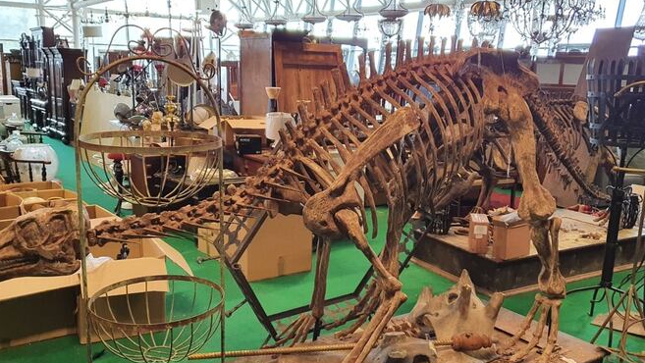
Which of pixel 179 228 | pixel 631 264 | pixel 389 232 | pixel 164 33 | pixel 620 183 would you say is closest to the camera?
pixel 179 228

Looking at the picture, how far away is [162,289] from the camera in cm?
340

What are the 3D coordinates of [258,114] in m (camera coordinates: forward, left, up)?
(7.49, 0.91, 0.96)

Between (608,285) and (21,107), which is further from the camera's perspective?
(21,107)

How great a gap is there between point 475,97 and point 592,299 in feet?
6.68

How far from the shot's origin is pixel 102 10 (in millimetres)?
19601

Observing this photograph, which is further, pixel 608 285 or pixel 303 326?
pixel 608 285

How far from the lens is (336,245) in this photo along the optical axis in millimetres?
5425

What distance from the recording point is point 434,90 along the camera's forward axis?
293 cm

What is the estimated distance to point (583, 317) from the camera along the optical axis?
4.00 meters

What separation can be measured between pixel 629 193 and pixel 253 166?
149 inches

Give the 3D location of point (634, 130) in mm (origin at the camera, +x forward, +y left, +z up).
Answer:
(3185, -1913, 310)

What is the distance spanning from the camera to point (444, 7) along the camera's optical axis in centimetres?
840

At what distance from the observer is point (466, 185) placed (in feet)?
12.3

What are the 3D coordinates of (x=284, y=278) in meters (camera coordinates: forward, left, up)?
(4.63, 0.33, -0.84)

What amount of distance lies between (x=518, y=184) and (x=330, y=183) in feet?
21.0

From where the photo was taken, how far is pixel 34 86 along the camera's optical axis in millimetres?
13211

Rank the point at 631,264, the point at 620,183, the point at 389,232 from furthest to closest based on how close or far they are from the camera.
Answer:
the point at 631,264
the point at 620,183
the point at 389,232

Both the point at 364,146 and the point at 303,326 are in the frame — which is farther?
the point at 303,326

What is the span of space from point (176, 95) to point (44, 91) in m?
5.92

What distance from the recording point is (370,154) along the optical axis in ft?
7.87

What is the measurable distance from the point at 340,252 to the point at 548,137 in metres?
2.38

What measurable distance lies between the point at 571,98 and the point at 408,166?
2768mm
